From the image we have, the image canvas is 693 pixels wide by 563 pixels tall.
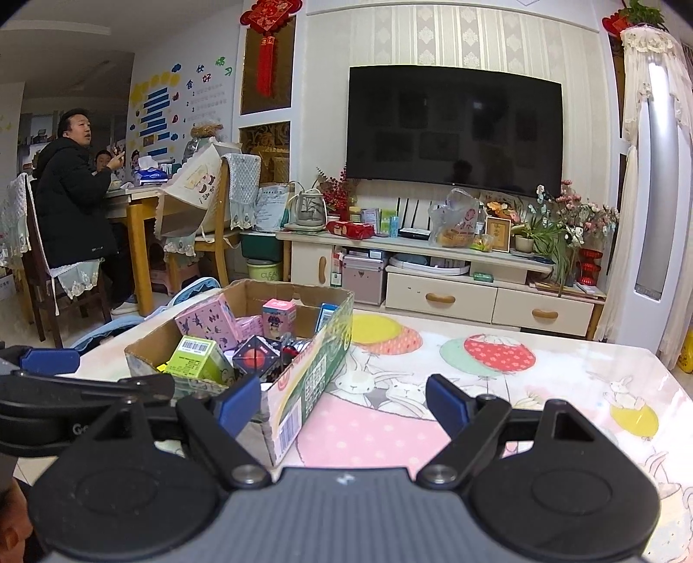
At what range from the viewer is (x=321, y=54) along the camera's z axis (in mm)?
1492

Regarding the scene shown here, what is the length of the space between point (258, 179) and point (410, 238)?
94.2cm

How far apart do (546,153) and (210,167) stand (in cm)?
173.1

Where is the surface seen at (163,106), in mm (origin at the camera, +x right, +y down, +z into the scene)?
(-1464, -1586, 1924)

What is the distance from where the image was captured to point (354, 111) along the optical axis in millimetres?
1542

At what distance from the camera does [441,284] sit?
141.9 centimetres

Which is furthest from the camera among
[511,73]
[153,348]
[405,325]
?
[511,73]

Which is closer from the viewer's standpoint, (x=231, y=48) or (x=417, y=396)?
(x=417, y=396)

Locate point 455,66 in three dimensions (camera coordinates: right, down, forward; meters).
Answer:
(0.587, -1.269, 1.311)

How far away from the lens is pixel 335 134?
1.645 meters

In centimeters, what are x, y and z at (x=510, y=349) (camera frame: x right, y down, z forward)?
(29.9, 8.4, 53.3)

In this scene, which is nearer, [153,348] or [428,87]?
[153,348]

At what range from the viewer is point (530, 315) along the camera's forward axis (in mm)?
1319

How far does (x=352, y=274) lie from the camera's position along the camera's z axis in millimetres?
1542

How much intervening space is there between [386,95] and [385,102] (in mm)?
42

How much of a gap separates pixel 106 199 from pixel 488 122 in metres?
2.058

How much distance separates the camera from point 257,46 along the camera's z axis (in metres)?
1.542

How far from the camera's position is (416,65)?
1.370 meters

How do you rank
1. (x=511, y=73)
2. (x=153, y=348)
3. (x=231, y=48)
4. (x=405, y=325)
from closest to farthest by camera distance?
(x=153, y=348) → (x=405, y=325) → (x=511, y=73) → (x=231, y=48)

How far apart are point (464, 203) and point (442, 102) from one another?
22.71 inches

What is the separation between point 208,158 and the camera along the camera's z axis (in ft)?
4.666

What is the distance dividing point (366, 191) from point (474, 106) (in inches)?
30.15

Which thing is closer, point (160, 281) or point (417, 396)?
point (417, 396)
